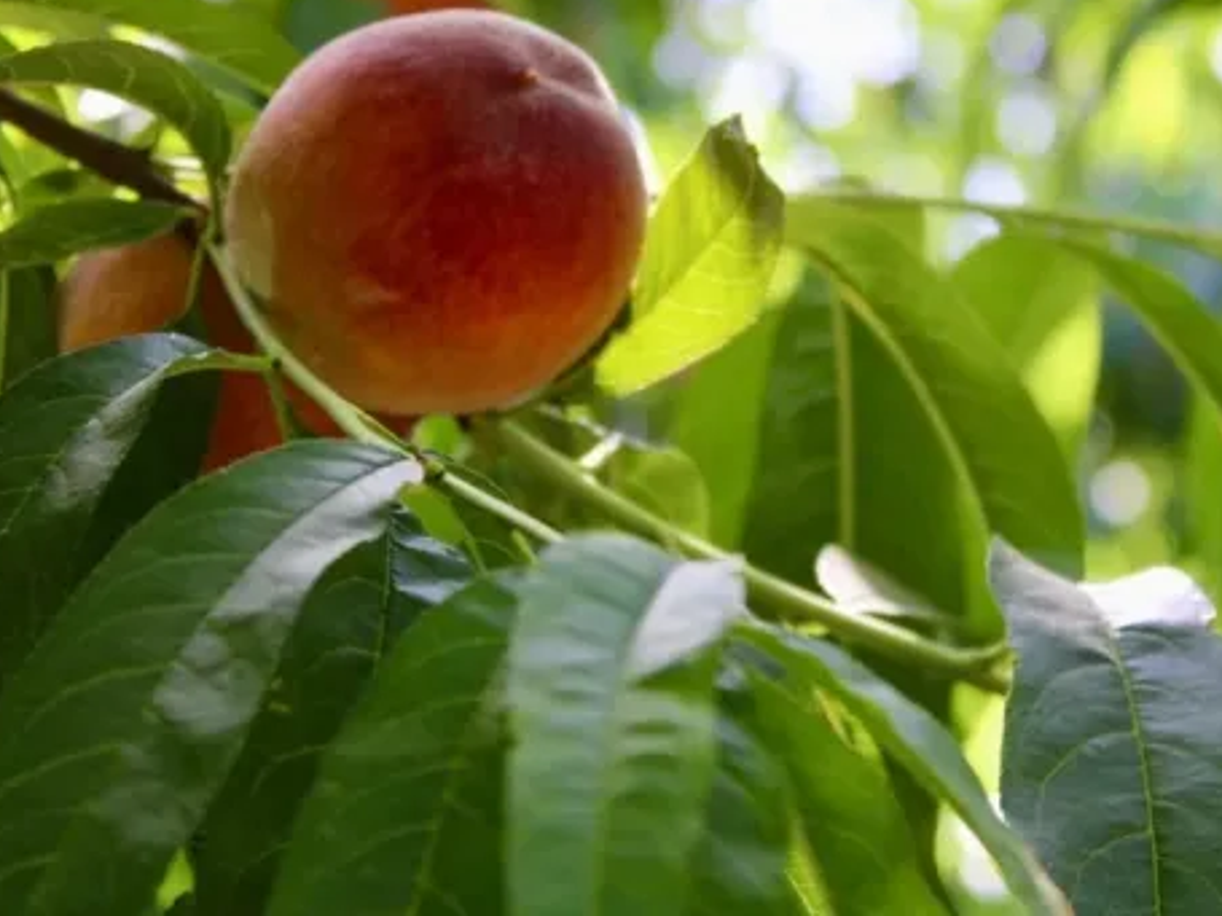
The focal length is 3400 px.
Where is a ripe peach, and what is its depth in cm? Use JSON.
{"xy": [441, 210], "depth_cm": 59.4}
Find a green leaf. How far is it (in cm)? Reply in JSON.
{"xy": [135, 12], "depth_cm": 64.7}
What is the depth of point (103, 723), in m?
0.464
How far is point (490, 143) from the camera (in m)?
0.598
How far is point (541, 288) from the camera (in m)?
0.601
